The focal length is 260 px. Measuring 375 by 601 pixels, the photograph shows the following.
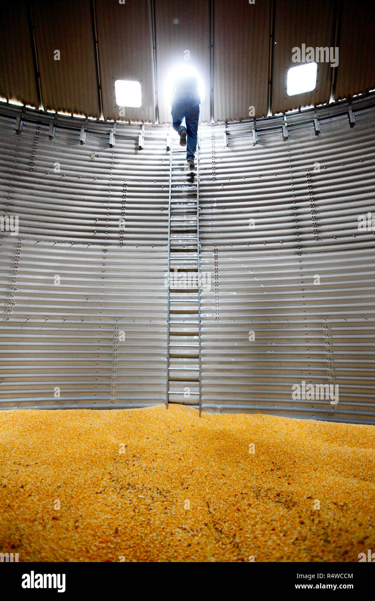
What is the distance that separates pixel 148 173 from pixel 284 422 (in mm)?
5621

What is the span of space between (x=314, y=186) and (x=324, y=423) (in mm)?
4431

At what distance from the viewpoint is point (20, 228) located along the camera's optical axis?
16.7ft

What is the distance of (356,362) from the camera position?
427 centimetres

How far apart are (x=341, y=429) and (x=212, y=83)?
7700 mm

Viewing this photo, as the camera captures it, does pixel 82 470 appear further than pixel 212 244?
No

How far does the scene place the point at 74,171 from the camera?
5.73 metres

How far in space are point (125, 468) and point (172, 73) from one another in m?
7.92

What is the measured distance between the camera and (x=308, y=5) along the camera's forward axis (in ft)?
18.5

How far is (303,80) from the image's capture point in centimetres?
608

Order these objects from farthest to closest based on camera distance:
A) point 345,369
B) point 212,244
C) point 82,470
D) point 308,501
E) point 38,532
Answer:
point 212,244 → point 345,369 → point 82,470 → point 308,501 → point 38,532

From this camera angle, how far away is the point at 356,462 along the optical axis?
2604 millimetres

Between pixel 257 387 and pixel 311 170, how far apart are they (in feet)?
15.0

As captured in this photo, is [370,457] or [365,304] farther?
[365,304]

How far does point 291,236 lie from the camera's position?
16.7 ft

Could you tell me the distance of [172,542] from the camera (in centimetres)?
165

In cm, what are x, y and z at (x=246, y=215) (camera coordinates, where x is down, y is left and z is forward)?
(-175, -122, 538)

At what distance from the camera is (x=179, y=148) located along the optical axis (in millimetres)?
6145

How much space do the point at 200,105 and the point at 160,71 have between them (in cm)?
116

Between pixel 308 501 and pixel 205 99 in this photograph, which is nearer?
pixel 308 501

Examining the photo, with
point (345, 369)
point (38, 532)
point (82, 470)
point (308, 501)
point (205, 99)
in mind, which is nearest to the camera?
point (38, 532)

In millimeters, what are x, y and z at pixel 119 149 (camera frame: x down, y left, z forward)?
(-3539, 1584, 6082)
